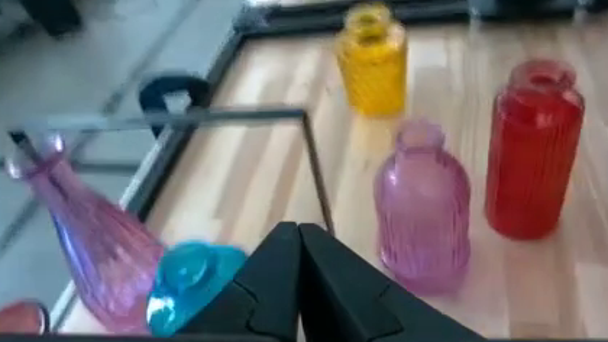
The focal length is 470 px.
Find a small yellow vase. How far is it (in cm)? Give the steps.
Position in the image: (374, 36)
Opposite edges: (371, 5), (371, 115)
Size in the image = 115 - 5 = 110 px
Actual size ≈ 11.0 cm
Distance from the camera = focal length · actual size / size in the image = 470 · 11.0 / 110 = 47.0 cm
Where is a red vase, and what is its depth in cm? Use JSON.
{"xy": [537, 102], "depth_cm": 28.1}
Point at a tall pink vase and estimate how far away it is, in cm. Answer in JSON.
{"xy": [113, 251], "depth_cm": 29.2}
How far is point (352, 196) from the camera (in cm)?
42.5
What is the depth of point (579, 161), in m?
0.388
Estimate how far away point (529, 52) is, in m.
0.508
